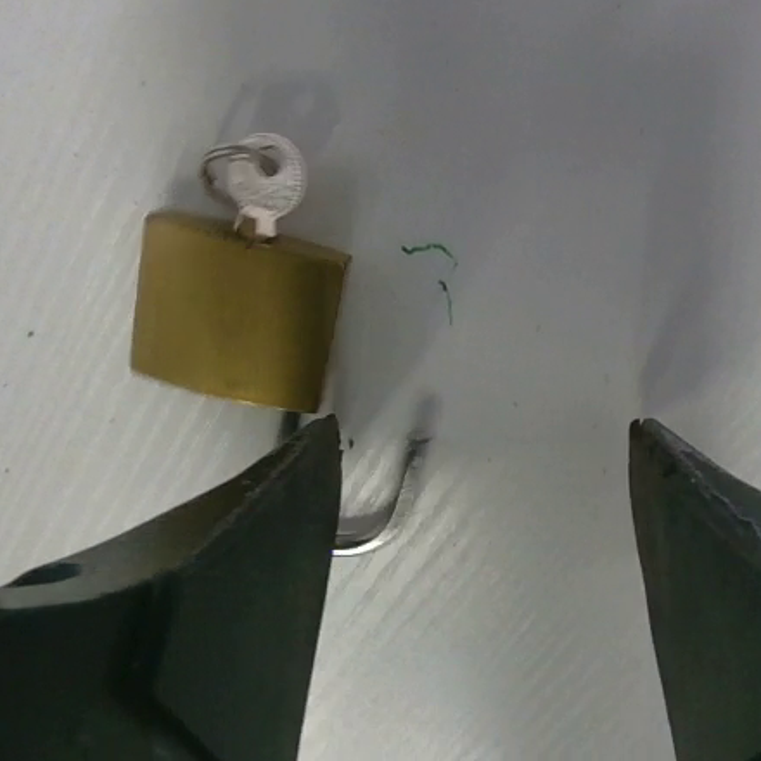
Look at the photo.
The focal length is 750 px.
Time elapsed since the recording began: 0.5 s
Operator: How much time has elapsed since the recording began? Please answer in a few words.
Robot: 0.5 seconds
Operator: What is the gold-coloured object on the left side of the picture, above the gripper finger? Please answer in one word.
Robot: Padlock
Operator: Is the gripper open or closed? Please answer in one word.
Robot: Open
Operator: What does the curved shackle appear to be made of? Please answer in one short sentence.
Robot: It appears to be made of metal.
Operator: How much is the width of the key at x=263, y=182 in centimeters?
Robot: 1.6 cm
